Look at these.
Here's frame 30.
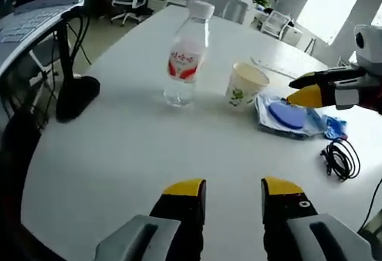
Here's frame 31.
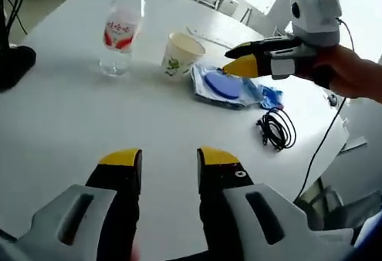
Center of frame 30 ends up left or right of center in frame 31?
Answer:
left
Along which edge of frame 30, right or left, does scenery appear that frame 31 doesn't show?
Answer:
left
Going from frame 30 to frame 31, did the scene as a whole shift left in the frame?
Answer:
yes
